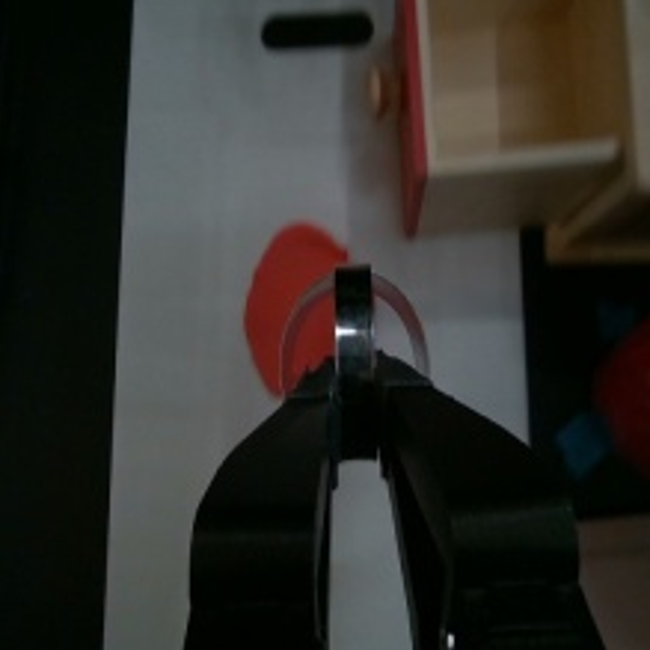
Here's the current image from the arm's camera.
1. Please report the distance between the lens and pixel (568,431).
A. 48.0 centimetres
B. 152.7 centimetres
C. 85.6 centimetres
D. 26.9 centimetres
D
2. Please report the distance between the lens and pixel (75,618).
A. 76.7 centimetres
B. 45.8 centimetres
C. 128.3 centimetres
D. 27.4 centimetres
D
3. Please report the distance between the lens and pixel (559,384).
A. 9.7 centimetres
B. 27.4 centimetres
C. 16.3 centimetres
B
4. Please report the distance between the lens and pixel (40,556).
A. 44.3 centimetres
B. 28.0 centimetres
B
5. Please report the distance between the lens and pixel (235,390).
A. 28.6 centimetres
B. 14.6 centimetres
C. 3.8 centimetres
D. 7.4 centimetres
A
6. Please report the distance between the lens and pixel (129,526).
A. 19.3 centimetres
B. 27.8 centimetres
B
